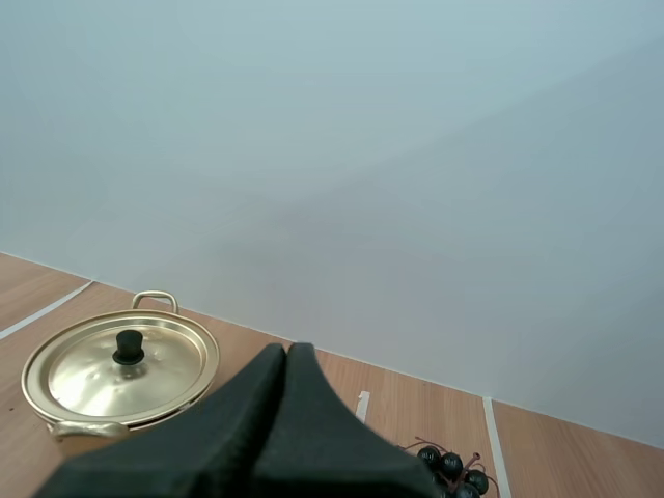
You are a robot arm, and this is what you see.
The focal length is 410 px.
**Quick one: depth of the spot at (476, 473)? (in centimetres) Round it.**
I'd estimate 37 centimetres.

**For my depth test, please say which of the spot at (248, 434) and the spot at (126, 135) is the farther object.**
The spot at (126, 135) is further.

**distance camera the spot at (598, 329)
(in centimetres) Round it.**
That's 49 centimetres.

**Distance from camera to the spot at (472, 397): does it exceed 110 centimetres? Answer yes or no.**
no

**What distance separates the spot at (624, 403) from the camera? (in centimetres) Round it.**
52 centimetres.

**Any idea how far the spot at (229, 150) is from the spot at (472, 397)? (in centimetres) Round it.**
46 centimetres or so.

